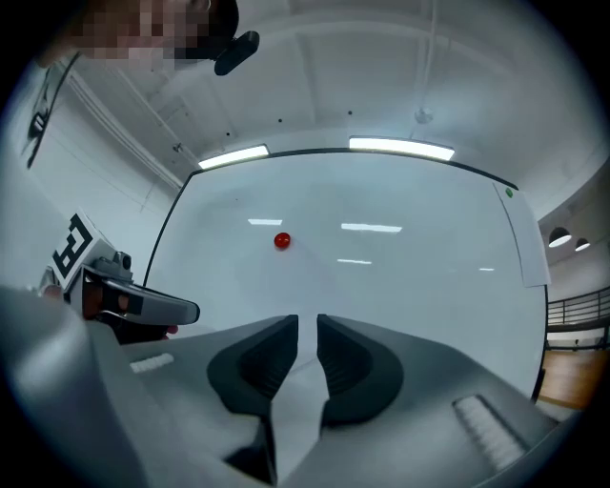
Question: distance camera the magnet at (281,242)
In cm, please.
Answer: 24.7 centimeters

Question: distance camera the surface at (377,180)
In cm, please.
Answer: 27.5 centimeters

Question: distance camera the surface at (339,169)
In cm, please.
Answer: 30.4 centimeters

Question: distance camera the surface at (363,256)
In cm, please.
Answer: 22.0 centimeters

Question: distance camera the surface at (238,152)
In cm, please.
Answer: 159.6 centimeters

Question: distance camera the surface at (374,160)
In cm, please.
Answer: 30.0 centimeters

